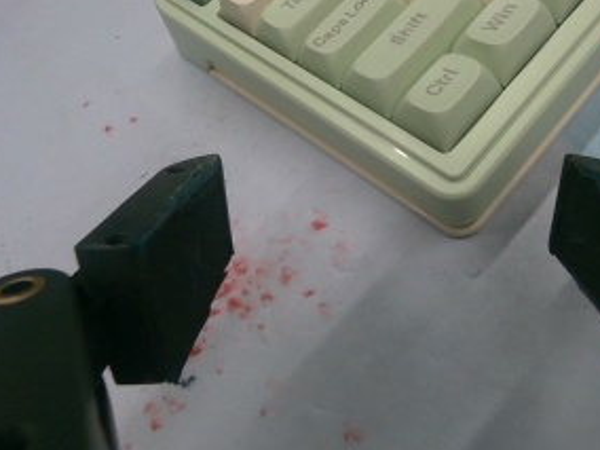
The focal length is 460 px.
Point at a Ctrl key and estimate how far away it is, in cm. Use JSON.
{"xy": [453, 94], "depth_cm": 10.8}
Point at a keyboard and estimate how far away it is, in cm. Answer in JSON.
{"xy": [427, 62], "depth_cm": 11.9}
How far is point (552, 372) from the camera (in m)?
0.103
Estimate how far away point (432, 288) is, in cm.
11.9
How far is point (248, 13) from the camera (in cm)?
14.0
